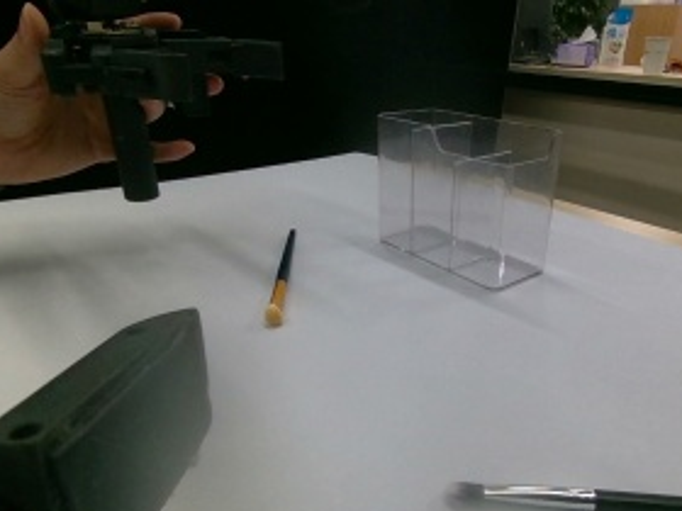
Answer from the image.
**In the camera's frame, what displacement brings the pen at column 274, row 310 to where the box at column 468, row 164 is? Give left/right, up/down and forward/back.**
4.6 inches to the right, then 3.6 inches up, then 1.1 inches forward

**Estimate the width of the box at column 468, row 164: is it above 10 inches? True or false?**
false

